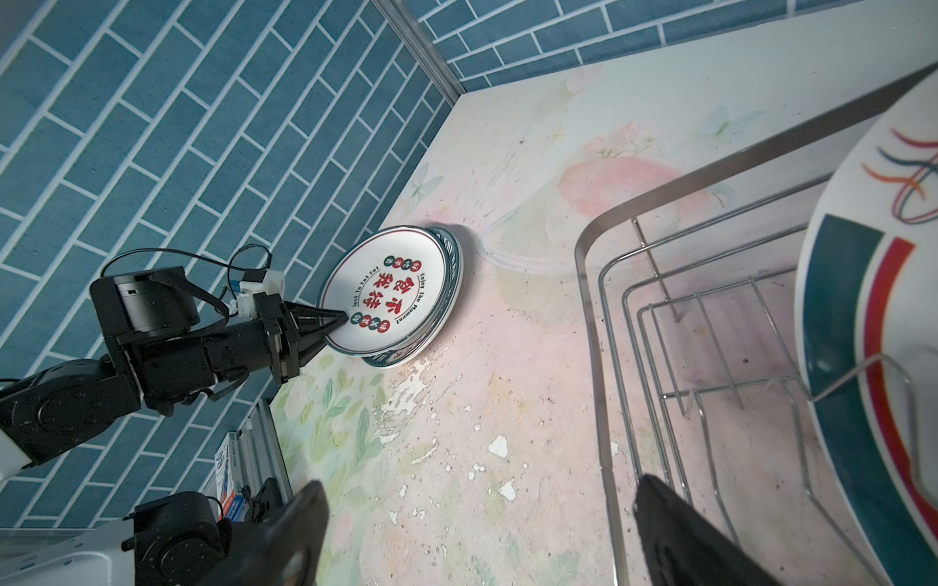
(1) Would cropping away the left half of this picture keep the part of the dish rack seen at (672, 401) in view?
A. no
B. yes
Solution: B
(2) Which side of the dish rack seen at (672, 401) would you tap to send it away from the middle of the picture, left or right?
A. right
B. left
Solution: B
